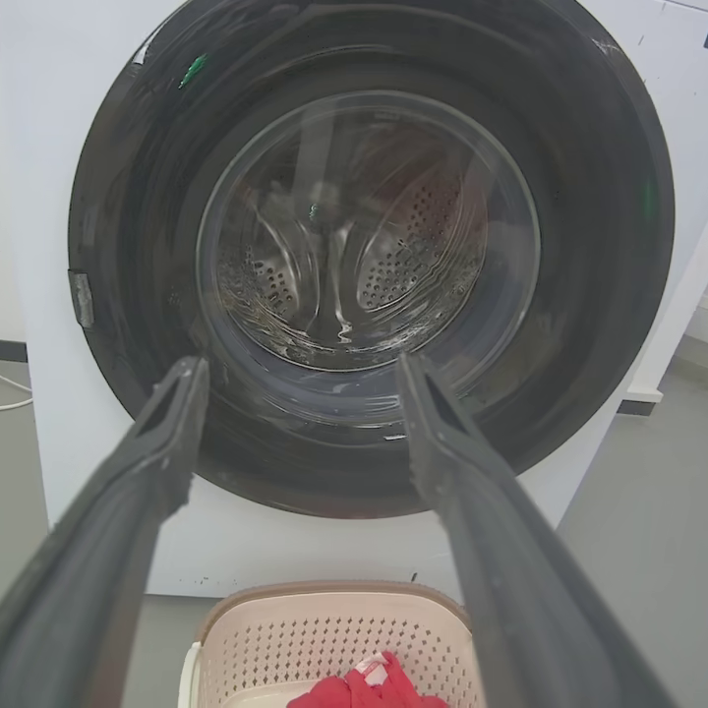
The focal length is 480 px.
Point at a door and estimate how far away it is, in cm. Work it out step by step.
Pixel: (600, 247)
Endpoints: (69, 259), (670, 259)
Size in the image = 670 − 69 = 601 px
Physical size ≈ 47.9 cm
Distance = focal length × physical size ÷ size in the image = 480 × 47.9 ÷ 601 = 38.3 cm
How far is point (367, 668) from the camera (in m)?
0.555
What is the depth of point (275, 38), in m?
0.323
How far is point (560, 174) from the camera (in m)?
0.373
